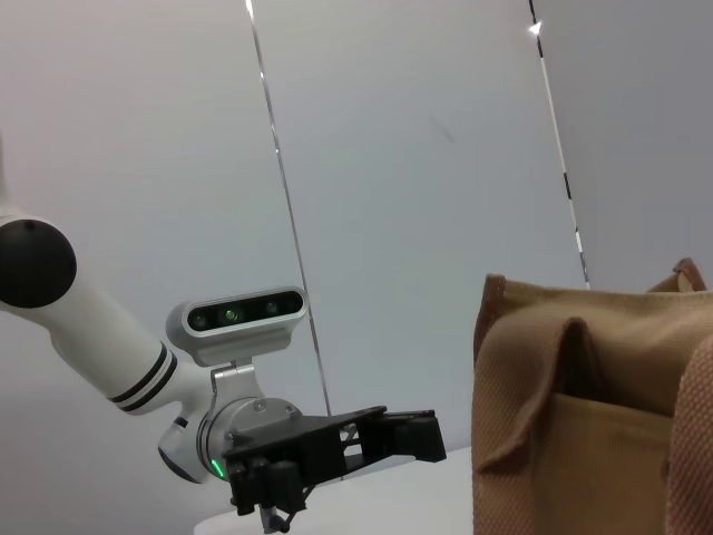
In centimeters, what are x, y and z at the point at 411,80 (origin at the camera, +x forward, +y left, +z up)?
(95.9, -6.7, 26.7)

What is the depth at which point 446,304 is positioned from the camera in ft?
3.149

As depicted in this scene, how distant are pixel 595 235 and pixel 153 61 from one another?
0.650m

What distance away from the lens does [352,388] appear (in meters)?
0.920

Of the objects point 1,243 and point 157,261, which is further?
point 157,261

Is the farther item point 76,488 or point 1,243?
point 76,488

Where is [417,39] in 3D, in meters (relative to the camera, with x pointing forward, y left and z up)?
(0.963, -0.075, 0.326)

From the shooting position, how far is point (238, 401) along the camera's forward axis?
1.765ft

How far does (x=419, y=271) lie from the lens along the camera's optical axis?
3.124 ft

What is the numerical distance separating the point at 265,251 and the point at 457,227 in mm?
276

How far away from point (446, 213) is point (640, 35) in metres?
0.328

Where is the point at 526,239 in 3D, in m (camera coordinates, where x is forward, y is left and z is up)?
(0.992, -0.238, 0.044)

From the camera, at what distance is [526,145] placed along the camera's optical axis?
3.273 ft

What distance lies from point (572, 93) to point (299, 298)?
0.602 metres

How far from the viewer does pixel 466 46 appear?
0.979 meters

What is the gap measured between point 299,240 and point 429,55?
0.326 metres

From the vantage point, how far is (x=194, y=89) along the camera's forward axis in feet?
2.919

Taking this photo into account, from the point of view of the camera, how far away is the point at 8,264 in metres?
0.457

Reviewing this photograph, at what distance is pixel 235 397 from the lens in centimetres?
54.8

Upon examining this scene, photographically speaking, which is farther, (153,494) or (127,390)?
(153,494)

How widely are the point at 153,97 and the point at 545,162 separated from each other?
0.559 meters
